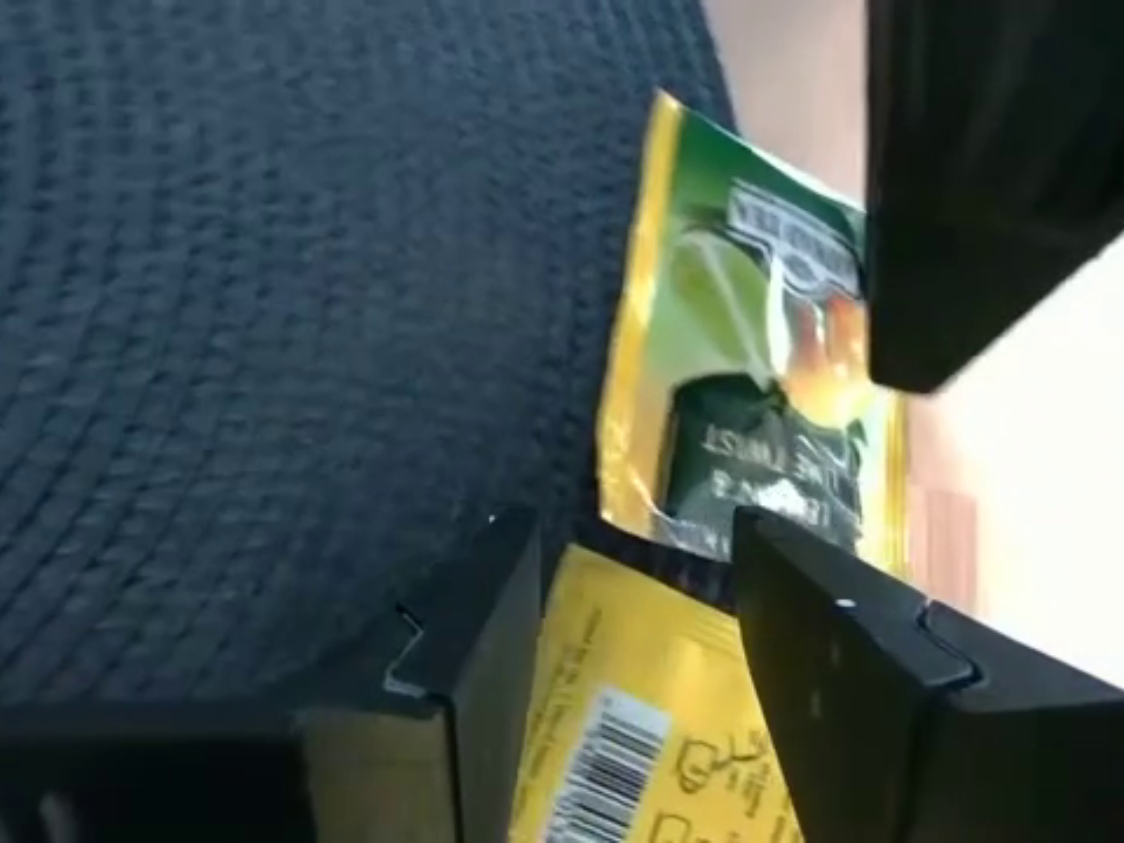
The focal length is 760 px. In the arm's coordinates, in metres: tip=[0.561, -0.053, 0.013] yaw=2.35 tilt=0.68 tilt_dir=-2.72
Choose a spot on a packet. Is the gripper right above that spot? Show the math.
Packet: at (647, 759)
Going straight down, the gripper lands at: (626, 552)
Gap right in the picture ~ 0.002 m
Gap up in the picture ~ -0.030 m
Picture right, in the arm's axes = (cos(yaw), sin(yaw)) = (cos(2.35), sin(2.35)) = (-0.703, 0.711)
Picture up, in the arm's axes = (-sin(yaw), cos(yaw)) = (-0.711, -0.703)
Move = gap right * picture right + gap up * picture up = 0.002 * (-0.703, 0.711) + (-0.030) * (-0.711, -0.703) = (0.020, 0.023) m
Target = tip + move = (0.561, -0.053) + (0.020, 0.023) = (0.581, -0.030) m
Distance to move = sqrt(0.020**2 + 0.023**2) = 0.030 m
Lined up (within 0.02 m)? 0.030 >= 0.02, so no
